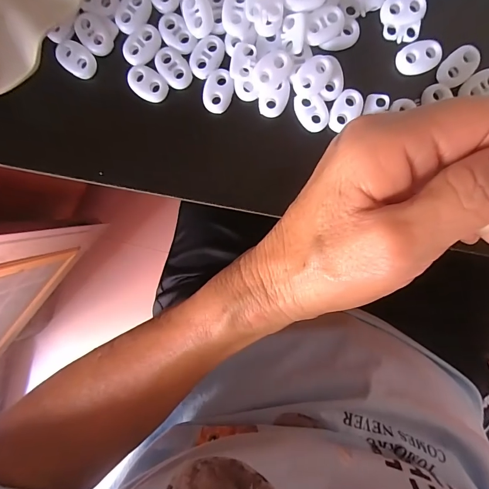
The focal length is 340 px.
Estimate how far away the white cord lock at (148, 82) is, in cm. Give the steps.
Edges: (129, 70), (165, 98)
Physical size ≈ 2.5 cm
Size in pixels = √((165 − 129)² + (98 − 70)²) = 46 px
Depth = focal length × physical size ÷ size in pixels = 340 × 2.5 ÷ 46 = 18.5 cm
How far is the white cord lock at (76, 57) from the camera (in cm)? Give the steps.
Edges: (57, 44), (95, 73)
Physical size ≈ 2.6 cm
Size in pixels = √((95 − 57)² + (73 − 44)²) = 48 px
Depth = focal length × physical size ÷ size in pixels = 340 × 2.6 ÷ 48 = 18.4 cm
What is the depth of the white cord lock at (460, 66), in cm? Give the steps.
Edges: (439, 83), (476, 48)
Physical size ≈ 2.7 cm
Size in pixels = √((476 − 439)² + (83 − 48)²) = 51 px
Depth = focal length × physical size ÷ size in pixels = 340 × 2.7 ÷ 51 = 18.0 cm
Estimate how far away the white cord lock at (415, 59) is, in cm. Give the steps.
Edges: (396, 67), (441, 48)
Physical size ≈ 2.6 cm
Size in pixels = √((441 − 396)² + (67 − 48)²) = 49 px
Depth = focal length × physical size ÷ size in pixels = 340 × 2.6 ÷ 49 = 18.0 cm
